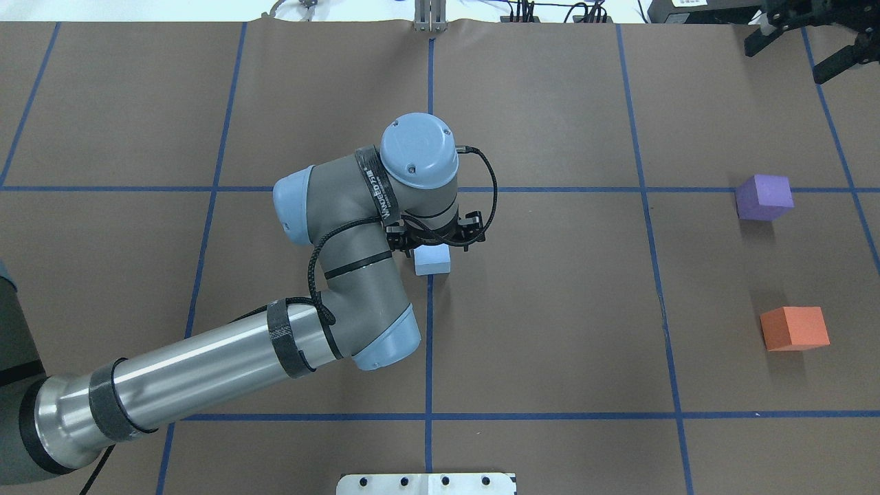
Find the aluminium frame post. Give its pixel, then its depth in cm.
(430, 15), 99.2 cm
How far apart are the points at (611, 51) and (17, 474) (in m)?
1.132
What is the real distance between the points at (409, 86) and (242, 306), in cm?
53.3
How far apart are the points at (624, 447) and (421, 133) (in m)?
0.587
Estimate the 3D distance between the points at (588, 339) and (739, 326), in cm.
26.2
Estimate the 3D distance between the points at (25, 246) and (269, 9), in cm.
74.2
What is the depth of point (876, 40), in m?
0.439
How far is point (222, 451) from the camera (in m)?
0.735
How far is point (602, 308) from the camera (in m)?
0.825
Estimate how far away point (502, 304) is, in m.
0.824
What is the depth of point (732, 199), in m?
0.898
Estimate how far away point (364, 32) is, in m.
1.027
